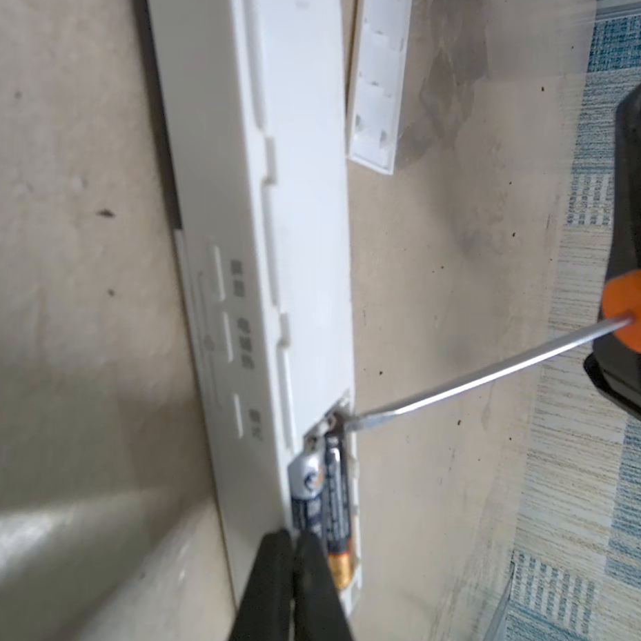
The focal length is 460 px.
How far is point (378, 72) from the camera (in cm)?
13.8
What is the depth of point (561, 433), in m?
0.623
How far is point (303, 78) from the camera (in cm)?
7.4
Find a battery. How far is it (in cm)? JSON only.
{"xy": [309, 466], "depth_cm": 8.8}
